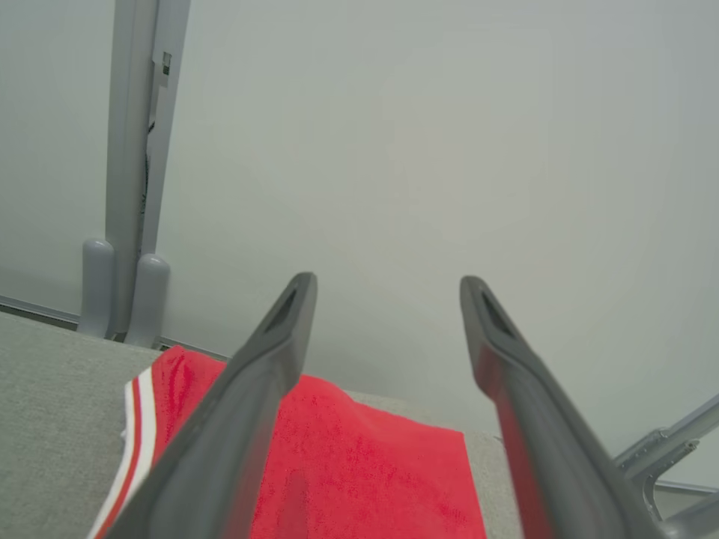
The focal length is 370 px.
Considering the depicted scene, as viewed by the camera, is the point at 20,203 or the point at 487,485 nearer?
the point at 487,485

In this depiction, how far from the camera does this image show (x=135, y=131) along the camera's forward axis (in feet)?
1.455

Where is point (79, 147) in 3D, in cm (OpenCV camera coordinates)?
(-32.7, -14.4, 44.7)

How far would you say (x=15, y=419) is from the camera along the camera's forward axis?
0.218 meters

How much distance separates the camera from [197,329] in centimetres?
60.5

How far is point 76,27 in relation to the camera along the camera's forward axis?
1.239 ft

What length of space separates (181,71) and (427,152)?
0.927ft

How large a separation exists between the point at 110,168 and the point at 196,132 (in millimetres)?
124

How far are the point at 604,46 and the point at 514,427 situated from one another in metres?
0.471

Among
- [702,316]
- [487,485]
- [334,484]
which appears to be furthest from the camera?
[702,316]

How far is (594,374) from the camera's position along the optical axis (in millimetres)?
663

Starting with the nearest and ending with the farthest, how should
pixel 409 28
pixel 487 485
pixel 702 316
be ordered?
pixel 487 485, pixel 409 28, pixel 702 316

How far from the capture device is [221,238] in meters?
0.512

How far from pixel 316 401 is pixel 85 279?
1.571 feet

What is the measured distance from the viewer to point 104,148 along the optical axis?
1.471ft

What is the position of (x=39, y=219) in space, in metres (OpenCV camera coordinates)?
(-0.415, -0.065, 0.499)

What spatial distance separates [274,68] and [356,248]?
0.785ft

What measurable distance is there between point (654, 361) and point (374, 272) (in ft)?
1.931

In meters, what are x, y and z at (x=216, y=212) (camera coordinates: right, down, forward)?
(-0.185, -0.075, 0.492)

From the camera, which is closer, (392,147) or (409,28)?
(409,28)

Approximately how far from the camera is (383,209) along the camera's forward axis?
1.593 feet

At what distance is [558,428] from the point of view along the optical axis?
61mm

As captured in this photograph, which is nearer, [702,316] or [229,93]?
[229,93]
